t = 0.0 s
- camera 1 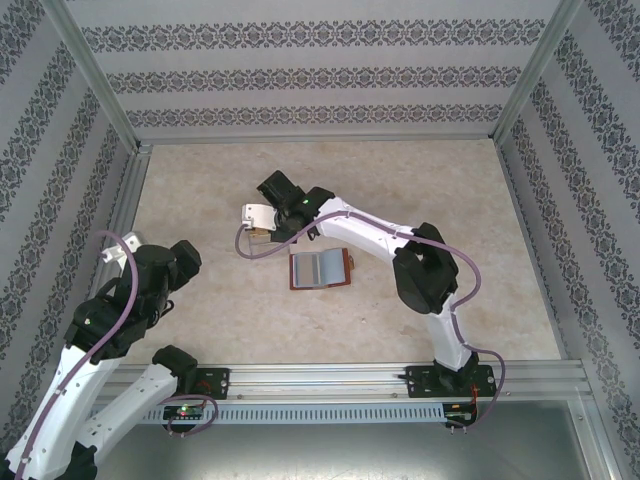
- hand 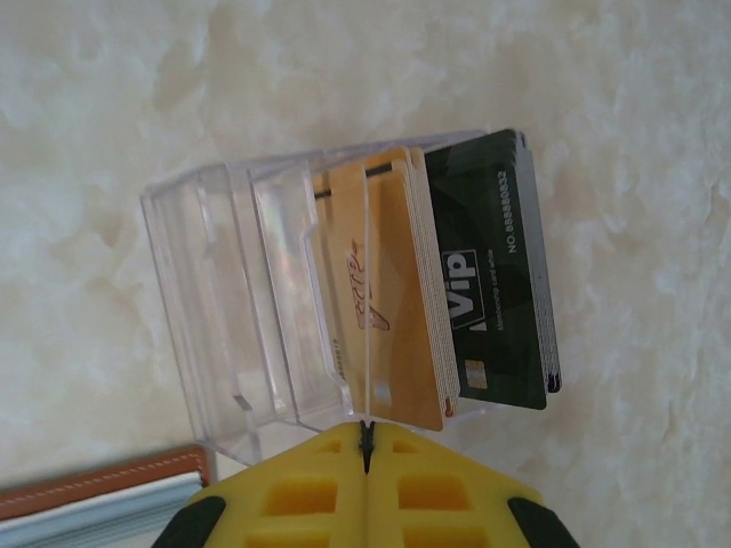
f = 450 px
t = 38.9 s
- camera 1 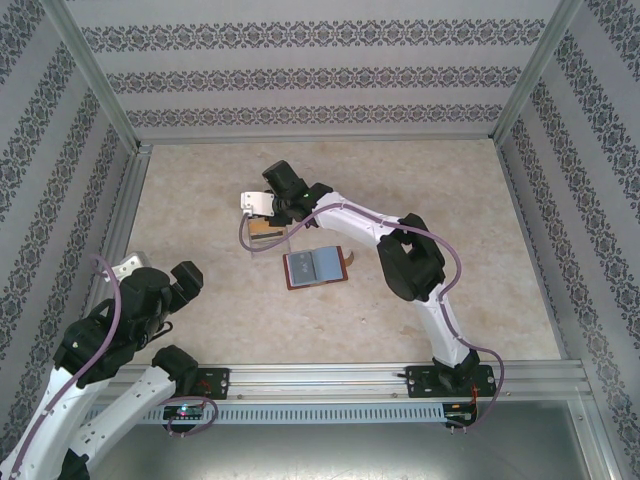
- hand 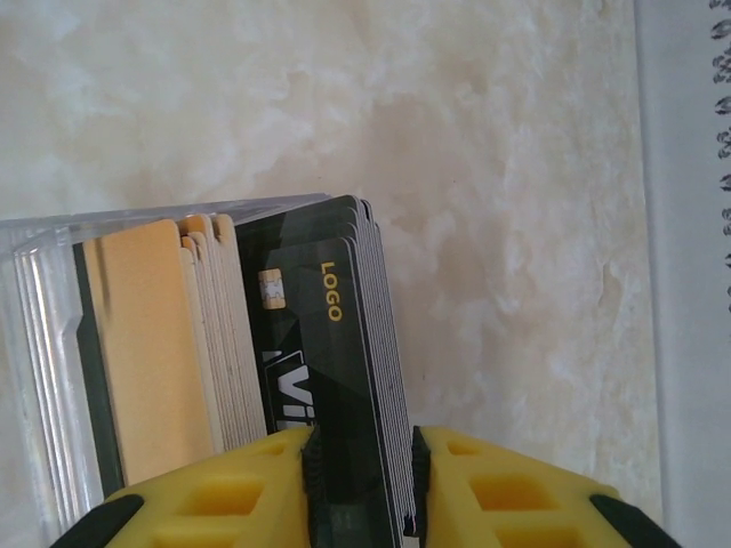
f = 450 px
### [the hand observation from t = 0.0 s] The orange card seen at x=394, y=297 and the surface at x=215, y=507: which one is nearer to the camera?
Comparing the orange card seen at x=394, y=297 with the surface at x=215, y=507, the nearer to the camera is the surface at x=215, y=507.

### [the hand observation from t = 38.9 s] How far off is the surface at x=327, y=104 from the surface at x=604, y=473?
The estimated distance from the surface at x=327, y=104 to the surface at x=604, y=473 is 29.1 centimetres.

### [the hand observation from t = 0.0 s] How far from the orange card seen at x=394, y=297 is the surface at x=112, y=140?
The actual distance between the surface at x=112, y=140 and the orange card seen at x=394, y=297 is close to 12.1 centimetres.

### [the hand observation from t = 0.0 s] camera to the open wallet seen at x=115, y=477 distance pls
Seen from the camera, the open wallet seen at x=115, y=477 lies at a depth of 16.6 centimetres.

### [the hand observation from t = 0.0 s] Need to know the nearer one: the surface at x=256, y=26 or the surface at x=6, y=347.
The surface at x=256, y=26 and the surface at x=6, y=347 differ in depth, and the closer of them is the surface at x=6, y=347.

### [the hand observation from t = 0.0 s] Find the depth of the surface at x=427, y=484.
The camera is separated from the surface at x=427, y=484 by 7.1 centimetres.

